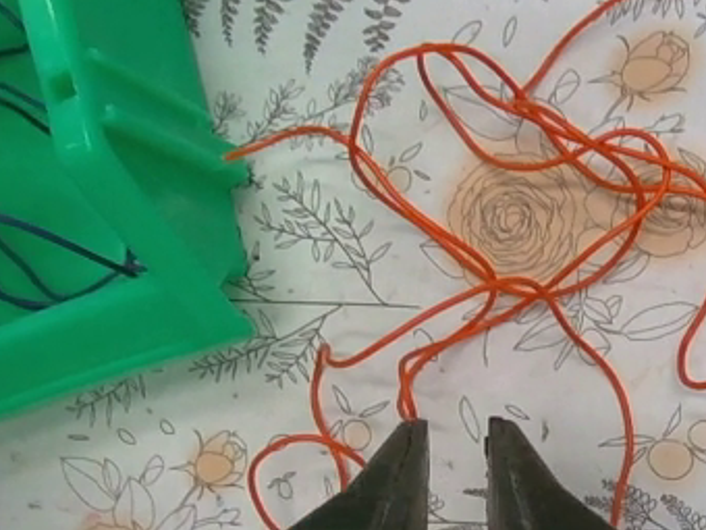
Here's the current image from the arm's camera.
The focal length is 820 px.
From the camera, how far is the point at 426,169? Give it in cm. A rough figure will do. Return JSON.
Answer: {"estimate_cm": 24}
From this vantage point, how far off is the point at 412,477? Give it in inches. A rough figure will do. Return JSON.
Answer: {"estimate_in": 4}
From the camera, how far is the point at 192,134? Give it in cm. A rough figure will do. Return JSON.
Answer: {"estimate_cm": 24}
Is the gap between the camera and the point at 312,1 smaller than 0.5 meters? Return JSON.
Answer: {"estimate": true}
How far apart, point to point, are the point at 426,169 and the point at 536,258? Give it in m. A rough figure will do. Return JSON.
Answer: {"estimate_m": 0.04}
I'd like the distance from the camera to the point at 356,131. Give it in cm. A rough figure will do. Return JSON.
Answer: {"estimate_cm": 25}
